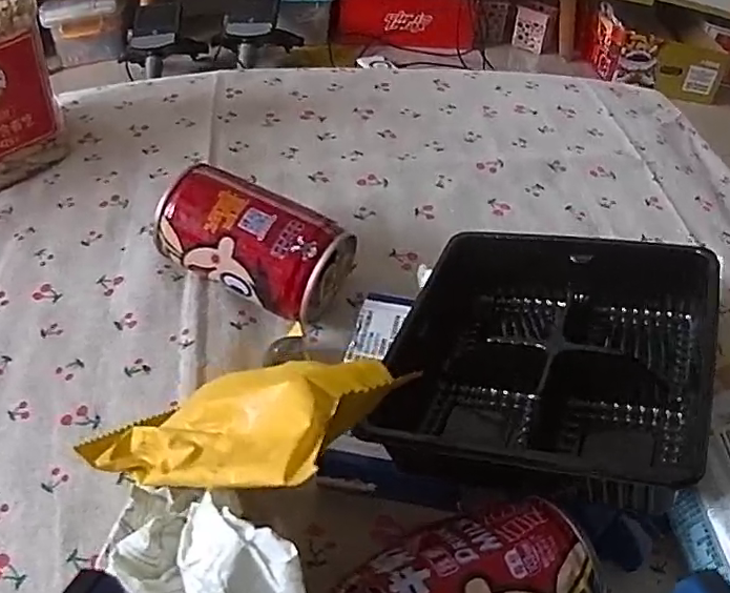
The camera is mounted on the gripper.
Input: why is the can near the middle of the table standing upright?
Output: it isn't upright, it's lying on its side.
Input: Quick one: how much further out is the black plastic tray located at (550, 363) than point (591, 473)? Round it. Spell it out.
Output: four centimetres
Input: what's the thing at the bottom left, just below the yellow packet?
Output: it's a crumpled piece of white paper or tissue.
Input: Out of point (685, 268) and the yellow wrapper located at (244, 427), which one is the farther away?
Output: point (685, 268)
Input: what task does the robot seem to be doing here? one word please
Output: cleaning
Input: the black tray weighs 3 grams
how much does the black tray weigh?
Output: the black tray weighs 3 grams.
